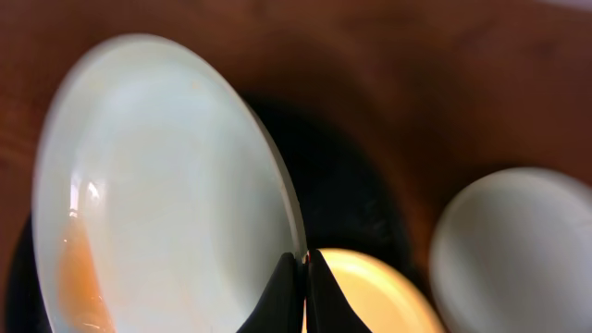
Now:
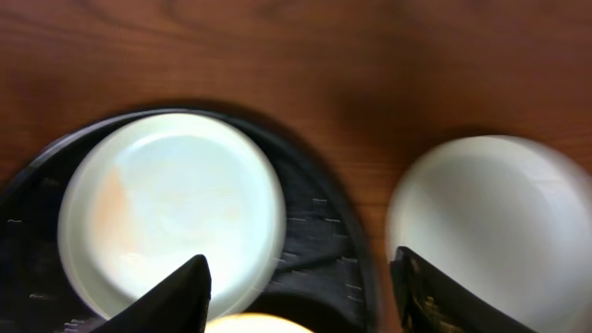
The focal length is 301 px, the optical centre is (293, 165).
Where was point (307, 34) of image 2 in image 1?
[374, 55]
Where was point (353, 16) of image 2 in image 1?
[417, 47]
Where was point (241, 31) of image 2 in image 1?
[316, 43]
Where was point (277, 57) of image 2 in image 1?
[344, 70]
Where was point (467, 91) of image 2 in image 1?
[508, 129]
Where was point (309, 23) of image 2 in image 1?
[377, 46]
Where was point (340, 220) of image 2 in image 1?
[382, 223]
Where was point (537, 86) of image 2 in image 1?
[572, 136]
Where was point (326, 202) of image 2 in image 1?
[372, 204]
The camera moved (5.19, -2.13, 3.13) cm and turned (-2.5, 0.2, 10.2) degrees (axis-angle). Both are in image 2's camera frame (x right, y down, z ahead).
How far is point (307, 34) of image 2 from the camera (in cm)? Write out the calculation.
Match in image 1: (374, 55)
Lens distortion: small
Corrected for the turn = (374, 55) rotated by (2.5, -0.2, -10.2) degrees = (352, 27)
Shift in x = 352 - 307 = 45 px
Pixels from centre = 352 - 293 = 59 px
Depth = (focal length * move right - pixels from centre * move ahead) / shift = (301 * 5.19 - 59 * 3.13) / 45 = (1562.19 - 184.67) / 45 = 1377.52 / 45 = 30.6 cm
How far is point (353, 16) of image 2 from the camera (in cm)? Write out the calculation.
Match in image 1: (417, 47)
Lens distortion: small
Corrected for the turn = (417, 47) rotated by (2.5, -0.2, -10.2) degrees = (394, 11)
Shift in x = 394 - 353 = 41 px
Pixels from centre = 394 - 293 = 101 px
Depth = (focal length * move right - pixels from centre * move ahead) / shift = (301 * 5.19 - 101 * 3.13) / 41 = (1562.19 - 316.13) / 41 = 1246.06 / 41 = 30.4 cm
